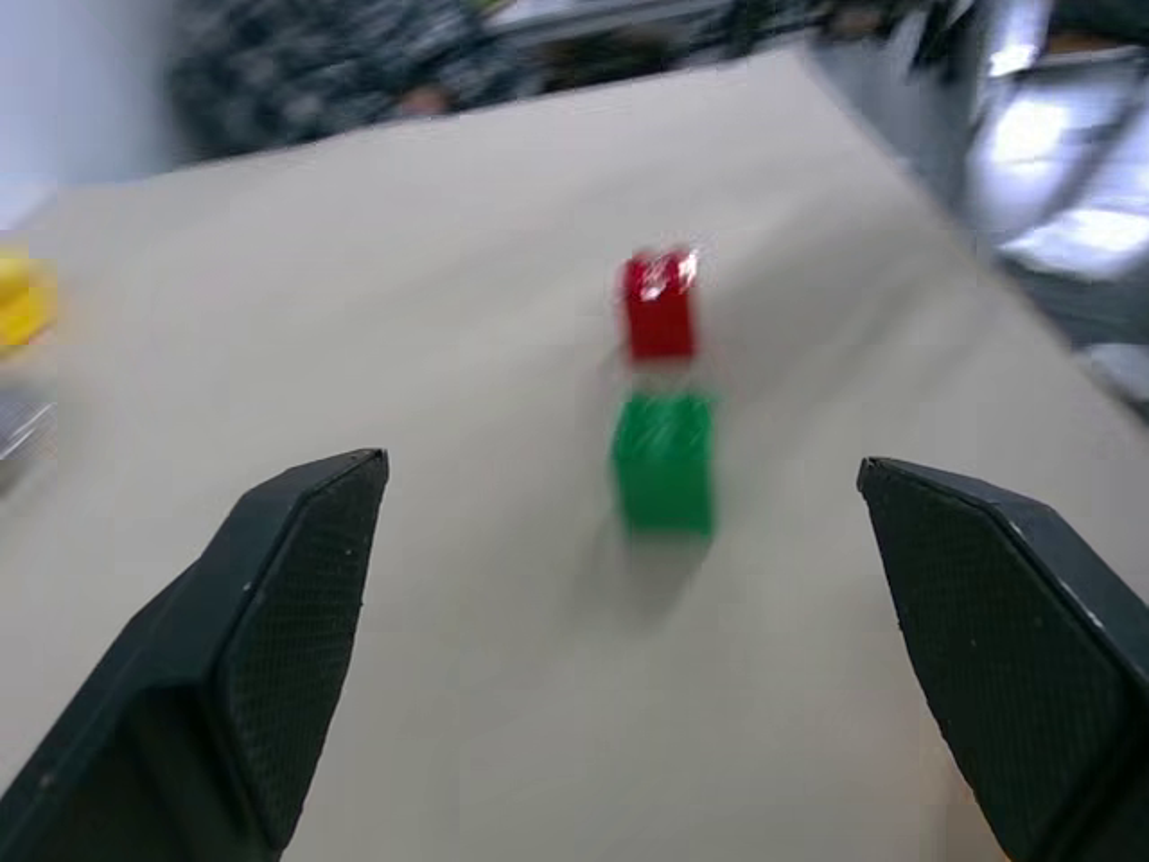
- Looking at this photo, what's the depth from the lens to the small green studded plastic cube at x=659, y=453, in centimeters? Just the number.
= 24.1
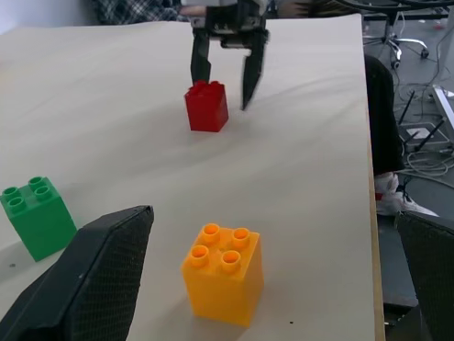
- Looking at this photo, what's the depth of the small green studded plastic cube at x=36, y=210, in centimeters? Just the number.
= 23.1
